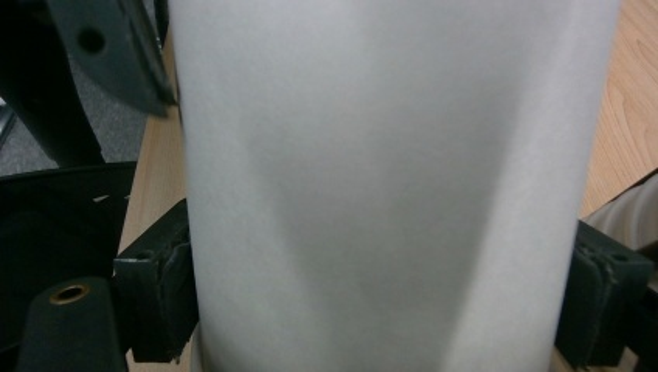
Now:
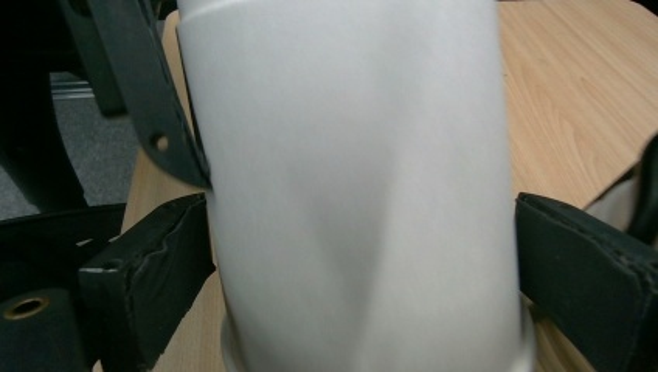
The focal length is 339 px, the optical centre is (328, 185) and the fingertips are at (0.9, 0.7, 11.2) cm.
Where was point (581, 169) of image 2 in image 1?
[628, 141]
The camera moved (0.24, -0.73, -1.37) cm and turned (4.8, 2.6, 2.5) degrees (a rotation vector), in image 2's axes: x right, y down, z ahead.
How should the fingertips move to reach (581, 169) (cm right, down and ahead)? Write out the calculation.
Match in image 1: (628, 141)
Lens distortion: small
Without the rotation = (628, 141) rotated by (-4.8, -2.6, -2.5) degrees = (598, 159)
Shift in x = 598 − 581 = 17 px
Pixels from centre = 598 − 328 = 270 px
Depth = (focal length × move right − pixels from centre × move ahead) / shift = (339 × 0.24 − 270 × (-1.37)) / 17 = (81.36 − (-369.9)) / 17 = 451.26 / 17 = 26.5 cm
Right of the camera ≈ 20.0 cm
Down from the camera ≈ -1.3 cm
Offset = (right, down, depth) − fingertips = (20.0, -1.3, 26.5) − (0.9, 0.7, 11.2) = (19.1, -2.0, 15.3) cm
Between the fingers? no
